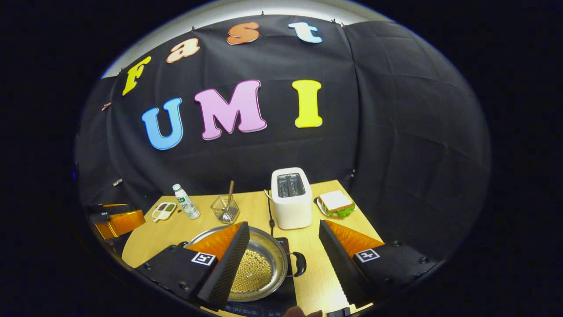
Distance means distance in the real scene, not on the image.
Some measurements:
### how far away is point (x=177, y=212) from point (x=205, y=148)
46.3 cm.

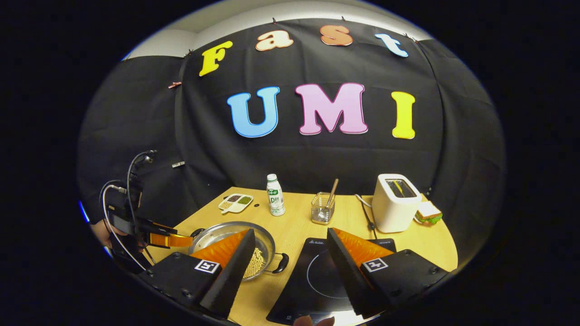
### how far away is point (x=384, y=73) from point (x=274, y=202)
102.9 cm.

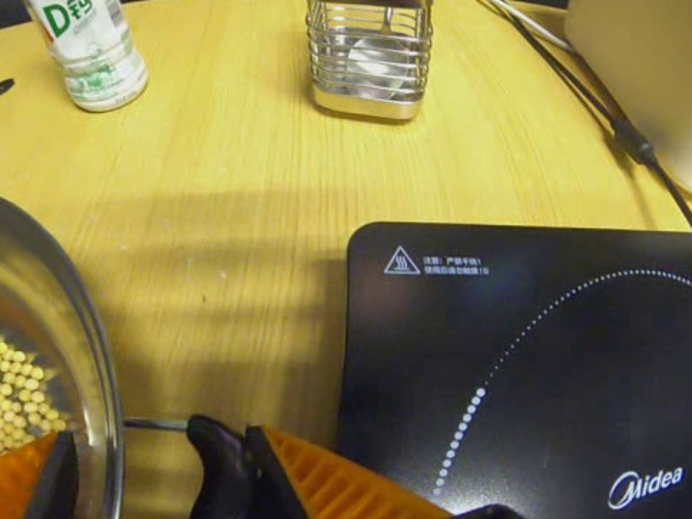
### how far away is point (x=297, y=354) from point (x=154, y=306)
8.0 cm.

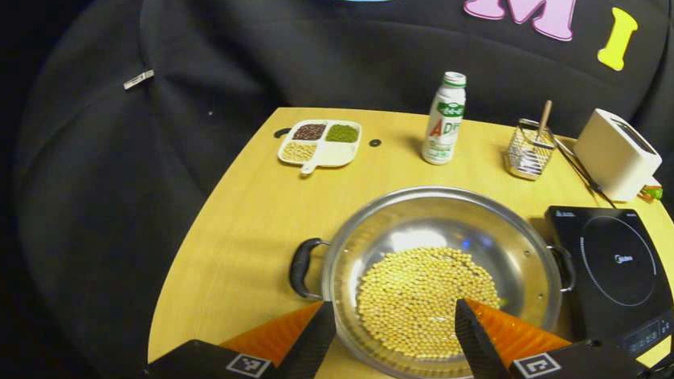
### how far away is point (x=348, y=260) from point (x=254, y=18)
68.2 cm.

